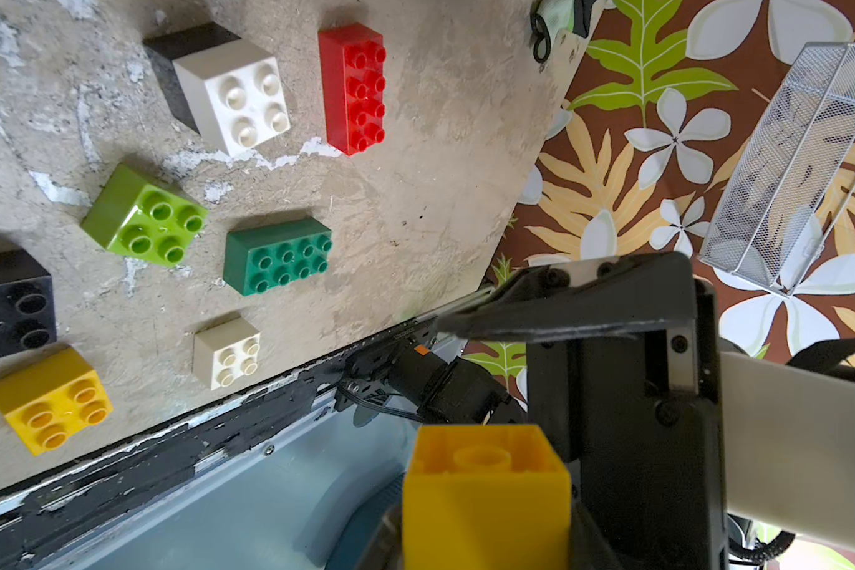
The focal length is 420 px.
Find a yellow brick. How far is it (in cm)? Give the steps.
Location: (488, 476)
Endpoints: (403, 506), (570, 506)
Size in the image = 570 - 403 = 167 px
True size ≈ 3.2 cm
Depth = focal length · true size / size in the image = 420 · 3.2 / 167 = 8.0 cm
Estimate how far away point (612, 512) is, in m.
0.15
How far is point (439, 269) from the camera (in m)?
0.55
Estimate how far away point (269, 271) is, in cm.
26.1
